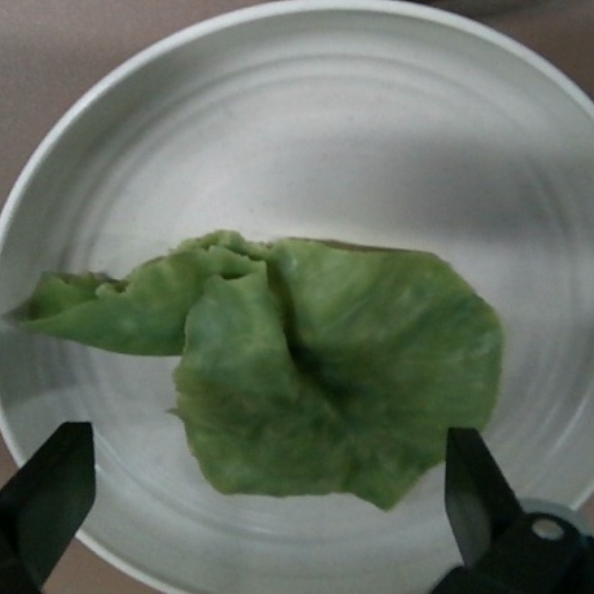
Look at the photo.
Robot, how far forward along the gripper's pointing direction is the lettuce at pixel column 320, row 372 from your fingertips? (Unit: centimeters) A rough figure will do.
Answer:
2 centimeters
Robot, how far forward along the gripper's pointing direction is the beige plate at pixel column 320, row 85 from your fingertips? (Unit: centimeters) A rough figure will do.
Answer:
1 centimeter
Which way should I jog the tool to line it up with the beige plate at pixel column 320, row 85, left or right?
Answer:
right
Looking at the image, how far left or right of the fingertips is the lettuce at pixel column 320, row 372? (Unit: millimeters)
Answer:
right by 14 millimeters
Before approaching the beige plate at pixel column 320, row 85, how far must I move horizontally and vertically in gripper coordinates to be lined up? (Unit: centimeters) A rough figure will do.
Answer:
right by 1 centimeter; up by 10 centimeters
